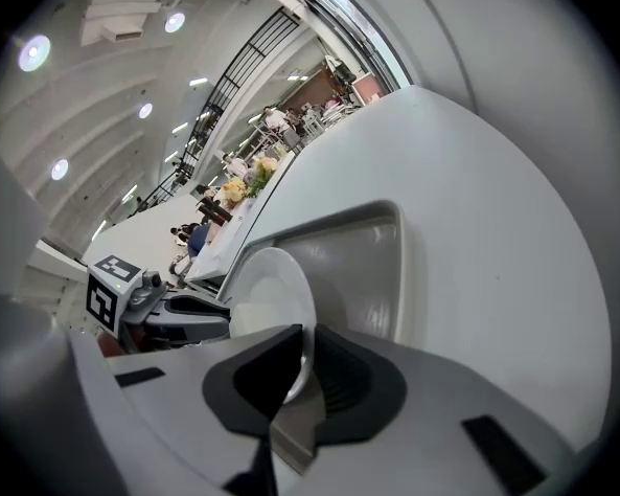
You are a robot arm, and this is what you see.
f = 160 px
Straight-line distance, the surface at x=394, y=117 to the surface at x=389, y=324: 0.482 metres.
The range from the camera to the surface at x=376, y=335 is 0.102 metres.
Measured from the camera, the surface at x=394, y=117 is 0.316 metres away.
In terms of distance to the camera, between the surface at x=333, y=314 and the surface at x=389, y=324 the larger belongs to the surface at x=333, y=314.
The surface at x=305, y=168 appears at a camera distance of 0.509 metres.
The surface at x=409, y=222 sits 0.147 metres from the camera.
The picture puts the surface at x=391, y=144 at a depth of 0.254 metres.
